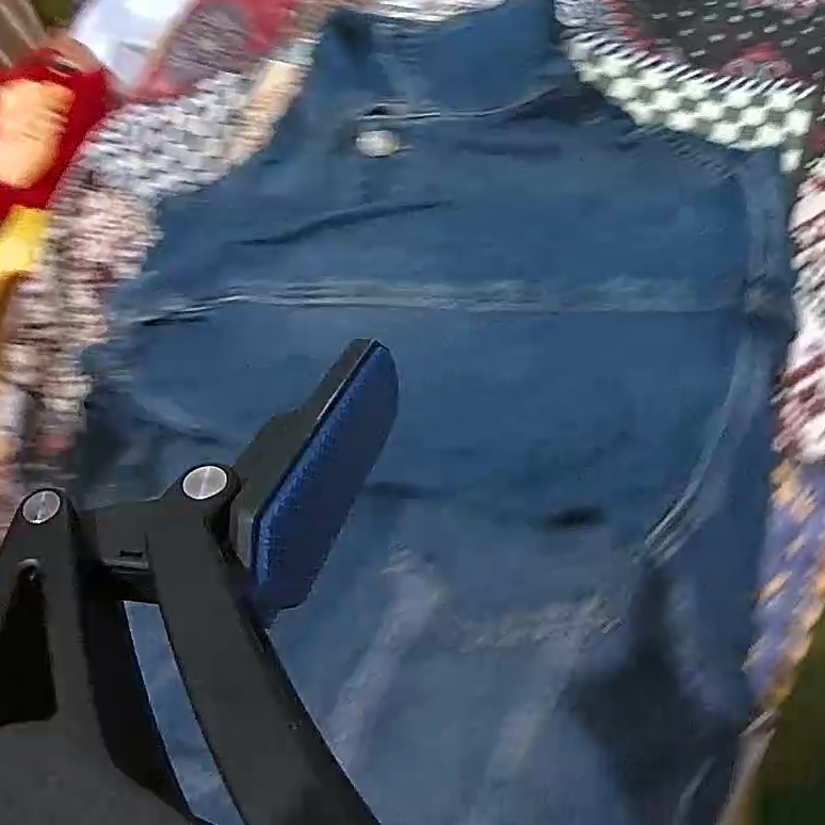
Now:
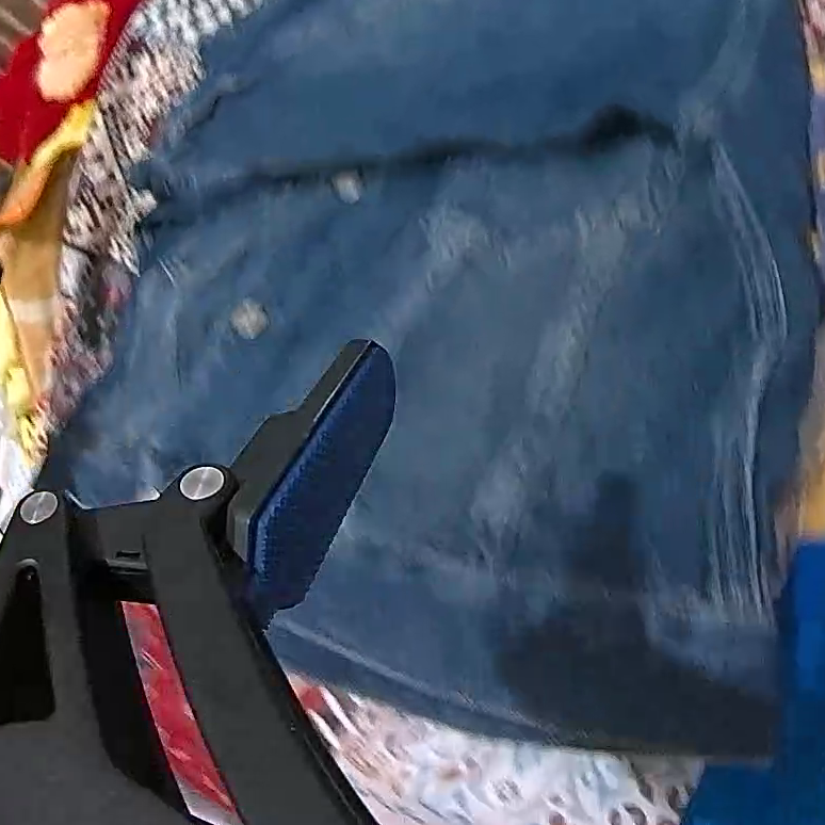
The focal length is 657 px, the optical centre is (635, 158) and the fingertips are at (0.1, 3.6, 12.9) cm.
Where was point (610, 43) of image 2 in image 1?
[583, 427]
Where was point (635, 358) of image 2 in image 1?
[585, 753]
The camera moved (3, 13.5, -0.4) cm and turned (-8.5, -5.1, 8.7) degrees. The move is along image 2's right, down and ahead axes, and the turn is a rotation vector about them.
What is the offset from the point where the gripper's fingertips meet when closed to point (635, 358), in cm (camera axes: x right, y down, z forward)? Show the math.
In image 1: (585, 753)
Lens distortion: too large to triangulate
Depth ≈ 21.0 cm
Right of the camera ≈ 0.0 cm
Down from the camera ≈ 6.6 cm
From the fingertips = (right, down, depth) − fingertips = (0.0, 6.6, 21.0) − (0.1, 3.6, 12.9) = (-0.1, 3.0, 8.1) cm
Would closing now pinch that exact spot? no
